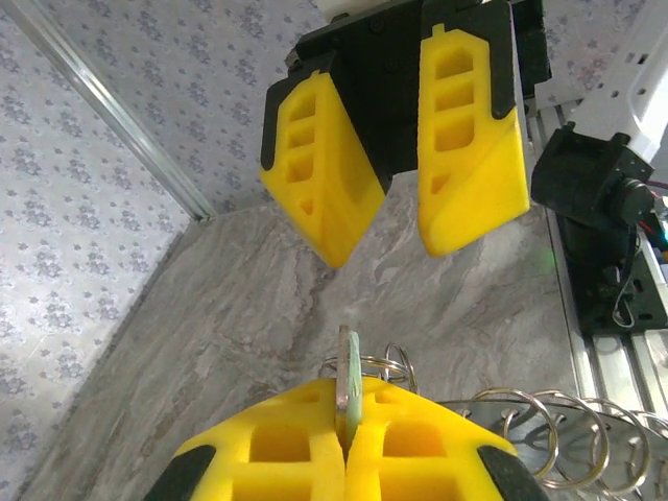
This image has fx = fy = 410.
range to the keys at (351, 384): 2.8 in.
closer one (the spot at pixel (480, 325), the spot at pixel (123, 362)): The spot at pixel (480, 325).
closest between the spot at pixel (26, 396) and the spot at pixel (74, 92): The spot at pixel (26, 396).
depth separation the spot at pixel (79, 485) to the spot at pixel (193, 36): 5.9 in.
estimated depth of the spot at pixel (244, 323): 24.2 in.
estimated 3D distance, the spot at pixel (123, 362) to the keys at (351, 384): 28.7 in.
3D dist the spot at pixel (79, 485) to the spot at pixel (244, 323): 11.7 in.
